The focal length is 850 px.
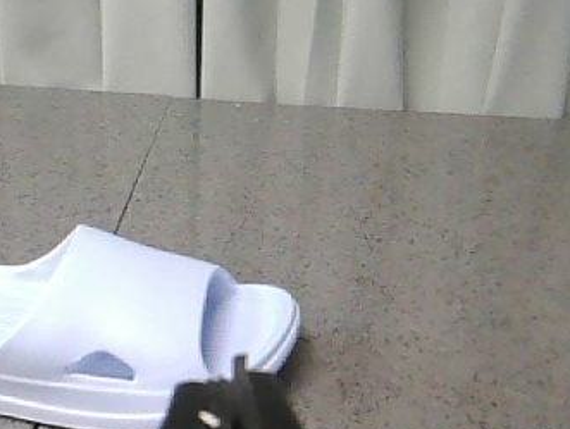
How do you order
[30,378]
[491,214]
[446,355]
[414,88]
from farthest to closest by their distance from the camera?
1. [414,88]
2. [491,214]
3. [446,355]
4. [30,378]

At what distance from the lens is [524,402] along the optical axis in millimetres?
429

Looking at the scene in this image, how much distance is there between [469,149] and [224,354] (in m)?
0.368

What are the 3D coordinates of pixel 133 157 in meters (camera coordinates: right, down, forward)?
(-0.118, -0.044, 0.652)

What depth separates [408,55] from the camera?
0.762 metres

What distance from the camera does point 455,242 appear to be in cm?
56.7

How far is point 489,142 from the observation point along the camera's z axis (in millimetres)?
720

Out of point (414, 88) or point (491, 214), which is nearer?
point (491, 214)

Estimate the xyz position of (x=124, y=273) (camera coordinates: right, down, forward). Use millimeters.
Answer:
(-78, 28, 407)

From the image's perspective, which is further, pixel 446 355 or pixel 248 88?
pixel 248 88

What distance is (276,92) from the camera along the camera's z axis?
0.779 meters

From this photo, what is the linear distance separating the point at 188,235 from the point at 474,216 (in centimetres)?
20.0

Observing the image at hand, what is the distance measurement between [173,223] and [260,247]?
6.4 cm

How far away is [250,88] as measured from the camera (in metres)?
0.765

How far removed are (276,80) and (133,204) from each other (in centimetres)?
24.3

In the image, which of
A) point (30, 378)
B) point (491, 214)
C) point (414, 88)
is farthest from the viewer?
point (414, 88)

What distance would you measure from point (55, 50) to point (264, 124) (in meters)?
0.207

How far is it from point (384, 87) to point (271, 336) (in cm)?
40.5

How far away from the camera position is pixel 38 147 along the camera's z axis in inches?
25.83

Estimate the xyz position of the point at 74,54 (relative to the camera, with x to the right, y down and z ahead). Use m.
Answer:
(-0.192, -0.147, 0.762)

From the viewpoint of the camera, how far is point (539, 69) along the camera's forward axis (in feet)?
2.488

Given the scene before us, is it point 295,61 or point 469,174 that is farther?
point 295,61

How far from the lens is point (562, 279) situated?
1.754 feet
